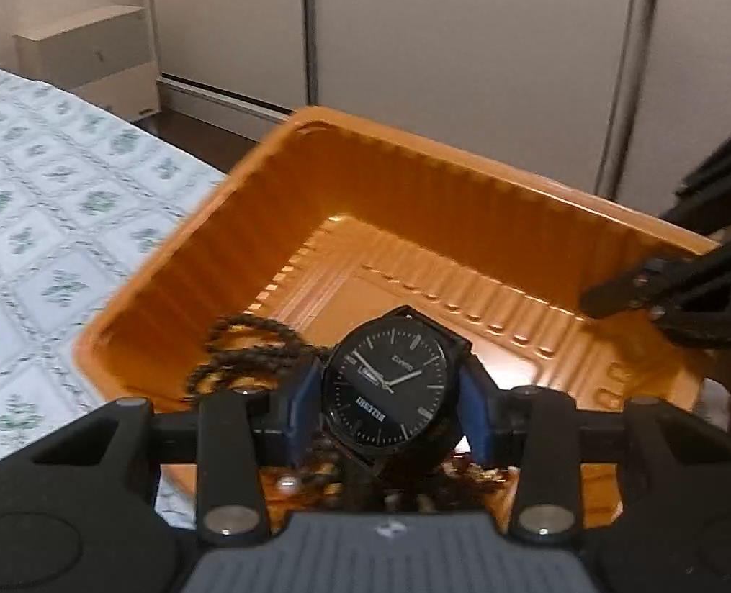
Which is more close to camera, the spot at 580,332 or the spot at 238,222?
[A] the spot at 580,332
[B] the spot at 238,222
A
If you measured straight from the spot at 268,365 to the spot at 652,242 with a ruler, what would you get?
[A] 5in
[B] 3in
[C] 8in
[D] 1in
C
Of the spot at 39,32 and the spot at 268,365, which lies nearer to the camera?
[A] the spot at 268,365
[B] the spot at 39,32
A
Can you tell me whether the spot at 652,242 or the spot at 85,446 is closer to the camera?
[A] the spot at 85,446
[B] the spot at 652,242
A
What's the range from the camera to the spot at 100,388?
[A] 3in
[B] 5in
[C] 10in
C
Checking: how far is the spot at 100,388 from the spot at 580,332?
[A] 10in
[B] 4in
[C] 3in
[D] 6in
A
